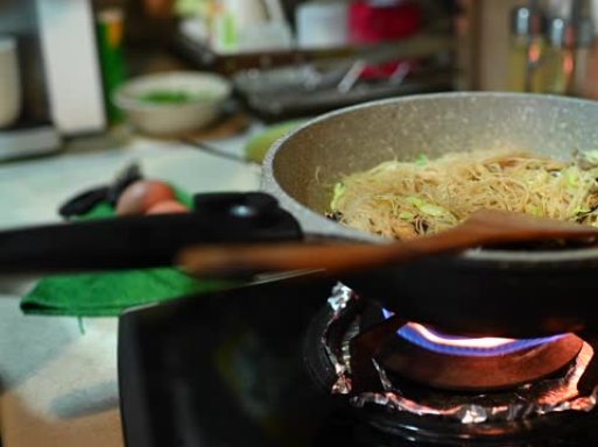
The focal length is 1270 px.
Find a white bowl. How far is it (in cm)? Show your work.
Location: (175, 108)
Edge pixels: (117, 105), (229, 96)
Size in the image = √((229 − 117)² + (105 − 96)²) = 112 px
Actual size ≈ 13.5 cm
Depth = focal length × actual size / size in the image = 1270 × 13.5 / 112 = 153.1 cm
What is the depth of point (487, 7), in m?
1.54
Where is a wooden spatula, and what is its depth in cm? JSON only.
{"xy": [391, 252], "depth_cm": 70.4}
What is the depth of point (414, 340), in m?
0.89
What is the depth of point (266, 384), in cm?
88.8
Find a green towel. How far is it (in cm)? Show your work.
Location: (111, 285)
Edge pixels: (20, 304), (237, 283)
Size in the image = √((237 − 20)² + (304 − 283)²) = 218 px
Actual size ≈ 17.9 cm
Depth = focal length × actual size / size in the image = 1270 × 17.9 / 218 = 104.3 cm
